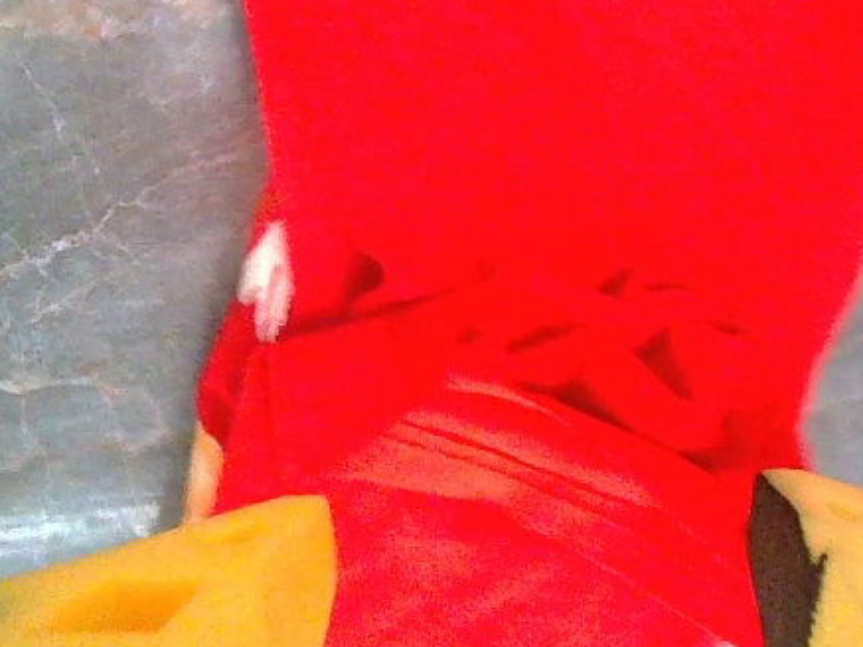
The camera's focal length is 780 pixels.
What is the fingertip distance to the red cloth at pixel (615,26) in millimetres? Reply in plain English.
It measures 150mm.
